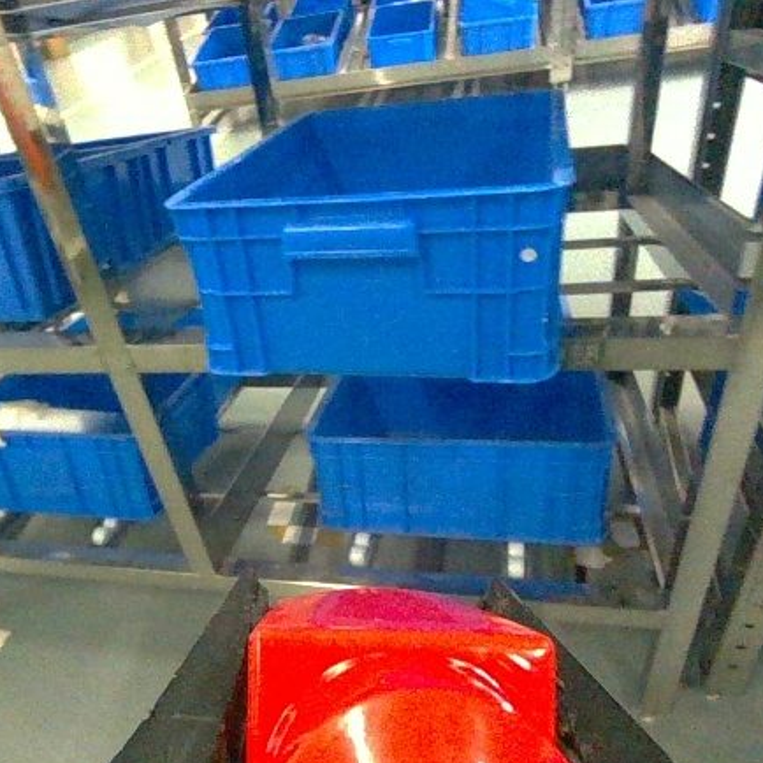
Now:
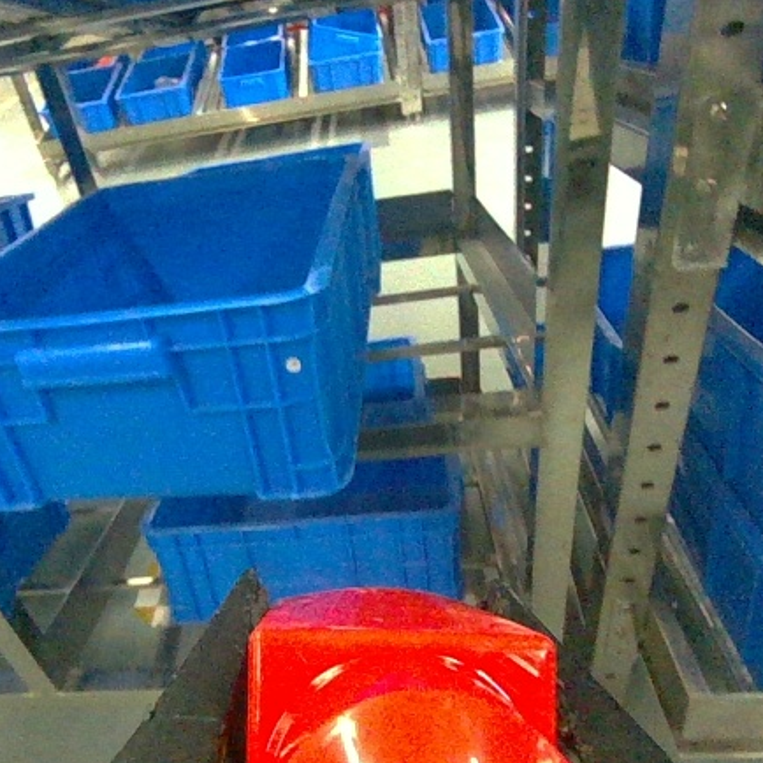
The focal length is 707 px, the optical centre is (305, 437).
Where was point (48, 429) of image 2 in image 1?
[290, 302]
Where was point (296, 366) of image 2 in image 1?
[530, 256]
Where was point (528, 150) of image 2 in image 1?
[715, 106]
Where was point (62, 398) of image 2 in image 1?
[309, 272]
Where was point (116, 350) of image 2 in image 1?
[373, 228]
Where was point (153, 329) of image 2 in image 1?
[408, 211]
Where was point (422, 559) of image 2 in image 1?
[572, 490]
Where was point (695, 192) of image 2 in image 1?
out of view
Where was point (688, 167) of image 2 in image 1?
out of view
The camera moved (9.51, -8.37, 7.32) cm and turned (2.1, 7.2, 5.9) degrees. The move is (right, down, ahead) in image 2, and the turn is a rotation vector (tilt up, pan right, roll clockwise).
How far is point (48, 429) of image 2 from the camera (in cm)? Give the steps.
Same point in image 1: (290, 302)
Lens distortion: small
With the camera's turn undone = (290, 302) rotated by (-2.1, -7.2, -5.9) degrees = (188, 334)
Parallax in x = 188 - 48 = 140 px
Pixels from centre = 188 - 305 = -117 px
Depth = (focal length × move right - pixels from centre × move ahead) / parallax = (707 × 9.51 - (-117) × 7.32) / 140 = (6723.57 - (-856.44)) / 140 = 7580.01 / 140 = 54.1 cm
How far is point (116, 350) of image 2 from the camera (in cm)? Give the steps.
Same point in image 1: (373, 228)
Lens distortion: small
With the camera's turn undone = (373, 228) rotated by (-2.1, -7.2, -5.9) degrees = (264, 255)
Parallax in x = 264 - 116 = 148 px
Pixels from centre = 264 - 305 = -41 px
Depth = (focal length × move right - pixels from centre × move ahead) / parallax = (707 × 9.51 - (-41) × 7.32) / 148 = (6723.57 - (-300.12)) / 148 = 7023.69 / 148 = 47.5 cm
